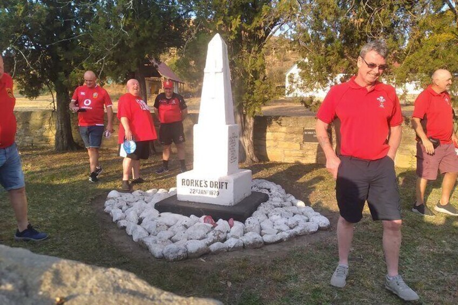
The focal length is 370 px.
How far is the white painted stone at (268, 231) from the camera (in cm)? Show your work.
Opposite edges: (260, 232), (278, 230)
Actual span ~ 18.9 cm
Apparent span = sqrt((278 - 260)**2 + (232 - 230)**2) = 18 px
Distance = focal length * actual span / apparent span = 370 * 18.9 / 18 = 388.5 cm
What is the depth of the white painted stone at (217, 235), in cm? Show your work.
Opposite edges: (206, 236), (226, 236)
Actual span ~ 20.4 cm
Apparent span = 226 - 206 = 20 px
Distance = focal length * actual span / apparent span = 370 * 20.4 / 20 = 377.4 cm
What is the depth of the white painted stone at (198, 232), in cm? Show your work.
Opposite edges: (186, 230), (211, 230)
Actual span ~ 25.7 cm
Apparent span = 211 - 186 = 25 px
Distance = focal length * actual span / apparent span = 370 * 25.7 / 25 = 380.4 cm
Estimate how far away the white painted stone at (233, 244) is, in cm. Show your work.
Opposite edges: (224, 243), (243, 243)
Actual span ~ 18.6 cm
Apparent span = 243 - 224 = 19 px
Distance = focal length * actual span / apparent span = 370 * 18.6 / 19 = 362.2 cm
